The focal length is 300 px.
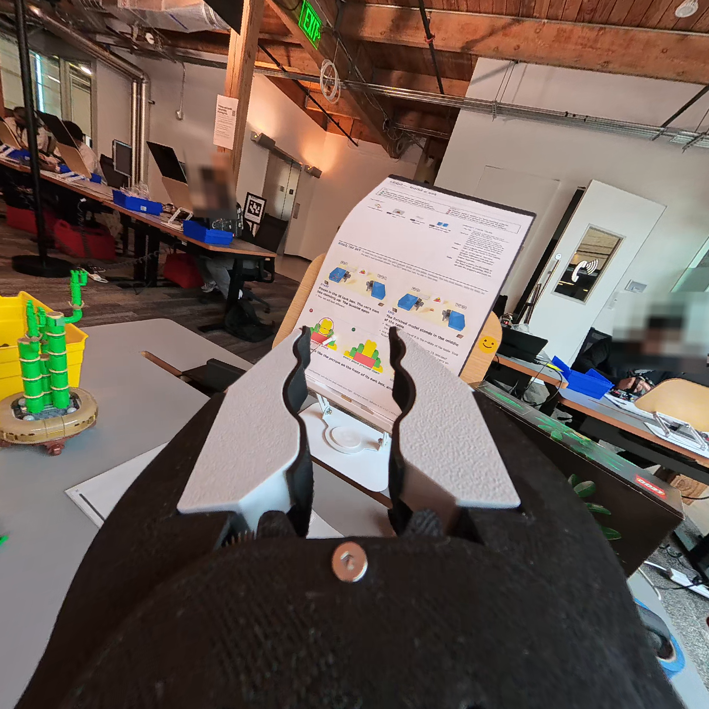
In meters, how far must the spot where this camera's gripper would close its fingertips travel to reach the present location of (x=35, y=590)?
0.39

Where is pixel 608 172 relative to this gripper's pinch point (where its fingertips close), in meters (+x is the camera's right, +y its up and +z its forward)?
(2.888, 2.055, 3.229)

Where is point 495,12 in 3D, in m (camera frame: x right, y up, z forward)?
(1.409, 3.412, 2.967)

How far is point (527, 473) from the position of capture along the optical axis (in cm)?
6.8

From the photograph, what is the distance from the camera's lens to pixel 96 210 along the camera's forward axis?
2.68 meters

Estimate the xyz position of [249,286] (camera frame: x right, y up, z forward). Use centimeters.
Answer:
(-144.5, 94.0, 410.5)

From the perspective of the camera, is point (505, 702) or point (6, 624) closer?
point (505, 702)

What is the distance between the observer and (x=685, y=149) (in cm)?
308.9

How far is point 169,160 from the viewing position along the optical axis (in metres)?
2.06

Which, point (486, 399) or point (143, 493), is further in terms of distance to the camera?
point (486, 399)

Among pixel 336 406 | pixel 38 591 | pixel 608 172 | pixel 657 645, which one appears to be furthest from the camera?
pixel 608 172

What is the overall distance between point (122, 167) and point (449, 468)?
470.3 cm

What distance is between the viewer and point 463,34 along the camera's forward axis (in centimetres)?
312.9

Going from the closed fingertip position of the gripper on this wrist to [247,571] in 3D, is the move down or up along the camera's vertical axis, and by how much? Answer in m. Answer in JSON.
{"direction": "down", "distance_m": 0.049}

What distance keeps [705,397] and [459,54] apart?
182.53 inches

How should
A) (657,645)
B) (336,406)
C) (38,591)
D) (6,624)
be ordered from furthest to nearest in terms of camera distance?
(336,406) → (657,645) → (38,591) → (6,624)

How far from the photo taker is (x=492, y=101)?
343.9cm

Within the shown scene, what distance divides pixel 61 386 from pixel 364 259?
460 mm

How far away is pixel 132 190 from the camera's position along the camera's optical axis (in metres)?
2.48

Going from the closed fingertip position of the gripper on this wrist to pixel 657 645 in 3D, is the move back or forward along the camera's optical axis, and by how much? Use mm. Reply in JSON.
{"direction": "forward", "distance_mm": 226}

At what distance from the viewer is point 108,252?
3.28 metres

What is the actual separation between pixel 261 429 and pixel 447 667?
0.194 feet

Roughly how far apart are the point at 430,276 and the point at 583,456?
304 mm

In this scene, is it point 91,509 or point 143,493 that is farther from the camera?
point 91,509

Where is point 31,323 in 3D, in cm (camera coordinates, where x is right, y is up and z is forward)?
(-35.9, 3.5, 33.0)

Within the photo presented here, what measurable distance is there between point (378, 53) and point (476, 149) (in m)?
2.09

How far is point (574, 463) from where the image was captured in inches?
10.52
